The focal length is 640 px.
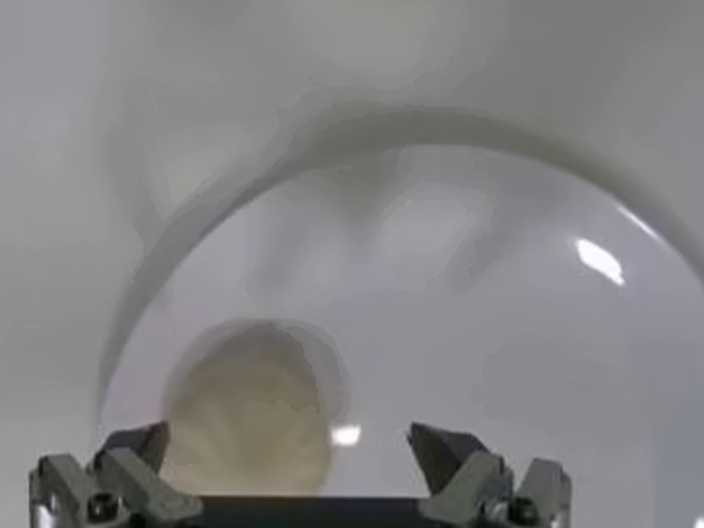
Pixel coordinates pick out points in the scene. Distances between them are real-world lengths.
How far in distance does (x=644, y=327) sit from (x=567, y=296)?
40mm

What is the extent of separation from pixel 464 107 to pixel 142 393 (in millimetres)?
207

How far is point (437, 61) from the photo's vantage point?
0.329 m

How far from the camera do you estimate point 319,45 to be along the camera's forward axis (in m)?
0.320

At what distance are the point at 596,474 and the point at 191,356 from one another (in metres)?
0.208

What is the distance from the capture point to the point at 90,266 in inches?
11.74

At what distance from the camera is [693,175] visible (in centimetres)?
34.9

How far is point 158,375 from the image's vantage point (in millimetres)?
281

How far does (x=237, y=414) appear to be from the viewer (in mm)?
259

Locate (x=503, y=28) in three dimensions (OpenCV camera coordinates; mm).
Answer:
(73, -116, 335)

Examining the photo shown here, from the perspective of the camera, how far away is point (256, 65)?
0.314 meters

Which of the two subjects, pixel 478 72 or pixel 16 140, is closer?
pixel 16 140

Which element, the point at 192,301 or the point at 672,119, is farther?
the point at 672,119

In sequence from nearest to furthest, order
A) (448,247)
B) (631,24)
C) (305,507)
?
1. (305,507)
2. (448,247)
3. (631,24)

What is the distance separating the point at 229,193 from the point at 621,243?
0.185 meters

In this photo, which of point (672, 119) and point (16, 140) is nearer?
point (16, 140)

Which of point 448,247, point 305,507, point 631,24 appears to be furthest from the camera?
point 631,24

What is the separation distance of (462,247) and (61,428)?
21.1cm

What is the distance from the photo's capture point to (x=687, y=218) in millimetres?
349

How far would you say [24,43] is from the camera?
29.6cm

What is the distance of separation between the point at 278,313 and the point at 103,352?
0.088 m

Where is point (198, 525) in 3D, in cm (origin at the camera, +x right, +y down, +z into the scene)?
(-3.6, 6.1, 14.4)

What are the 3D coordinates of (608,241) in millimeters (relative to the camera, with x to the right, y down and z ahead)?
(117, -10, 318)
